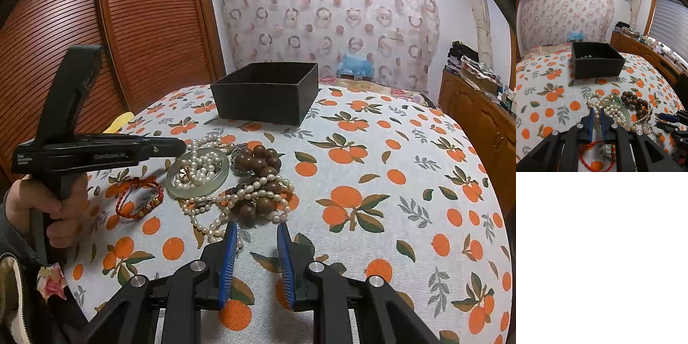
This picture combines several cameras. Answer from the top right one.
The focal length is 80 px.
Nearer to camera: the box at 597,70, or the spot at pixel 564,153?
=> The spot at pixel 564,153, I think.
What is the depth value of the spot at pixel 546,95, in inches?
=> Depth: 5.6 inches.
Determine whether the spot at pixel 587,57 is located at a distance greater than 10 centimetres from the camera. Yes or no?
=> Yes.
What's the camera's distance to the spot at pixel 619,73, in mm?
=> About 232 millimetres from the camera.
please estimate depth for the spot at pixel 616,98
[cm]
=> I'd estimate 17.4 centimetres.
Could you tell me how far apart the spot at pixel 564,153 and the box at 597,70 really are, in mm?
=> Estimated: 178 millimetres.
